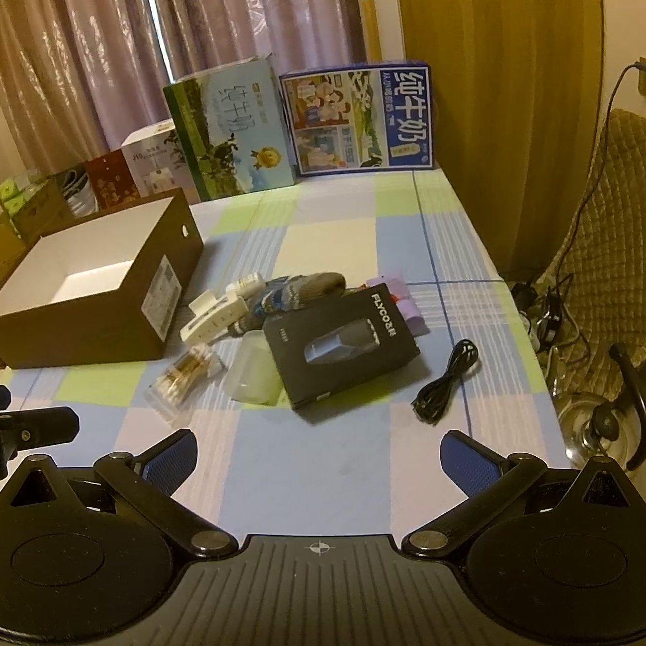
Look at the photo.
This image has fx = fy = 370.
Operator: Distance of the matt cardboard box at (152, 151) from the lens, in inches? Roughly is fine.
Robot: 24 inches
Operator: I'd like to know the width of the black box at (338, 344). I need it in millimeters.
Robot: 83 millimeters
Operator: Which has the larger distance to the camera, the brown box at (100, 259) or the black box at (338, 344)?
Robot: the brown box
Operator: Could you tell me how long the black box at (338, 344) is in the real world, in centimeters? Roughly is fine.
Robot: 12 centimeters
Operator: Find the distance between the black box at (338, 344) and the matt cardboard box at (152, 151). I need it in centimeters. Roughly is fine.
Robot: 59 centimeters
